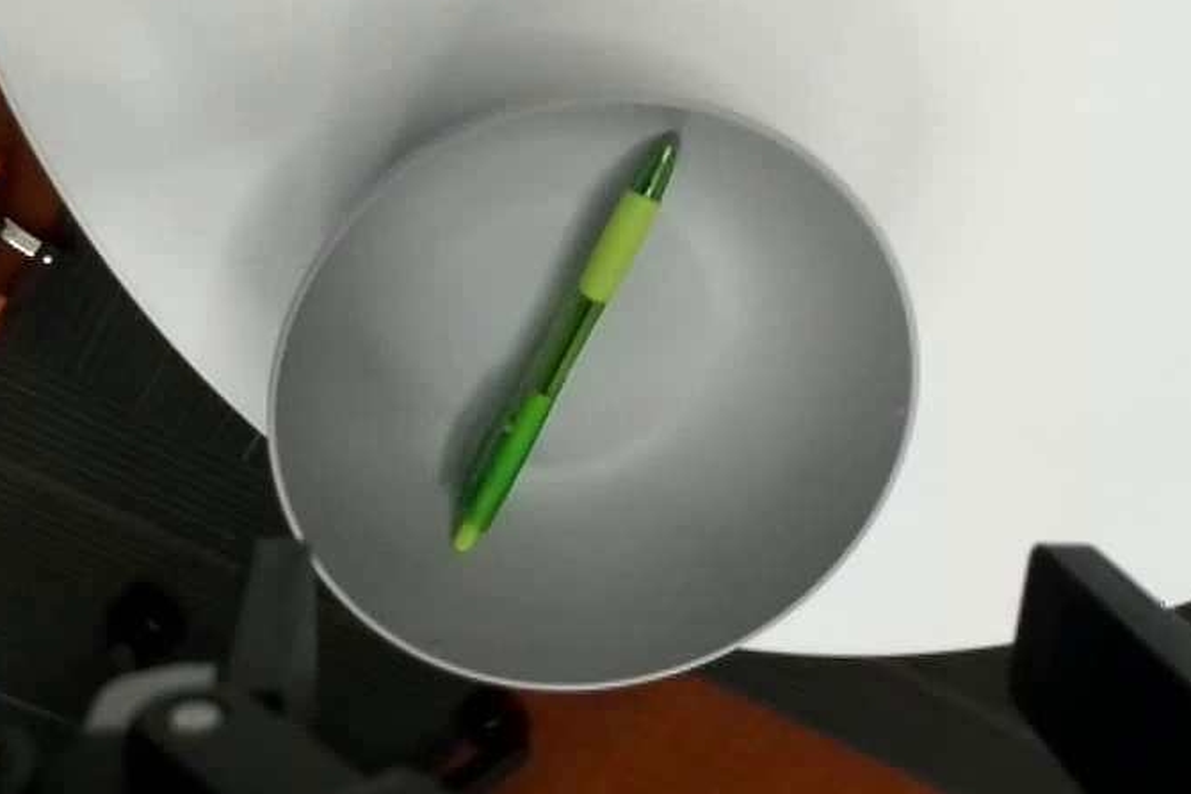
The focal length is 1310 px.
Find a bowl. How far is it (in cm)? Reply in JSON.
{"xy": [746, 495], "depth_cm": 38.9}
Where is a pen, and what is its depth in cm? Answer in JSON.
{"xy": [565, 342], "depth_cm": 36.8}
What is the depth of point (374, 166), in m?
0.371
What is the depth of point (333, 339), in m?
0.353
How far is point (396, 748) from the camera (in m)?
1.350
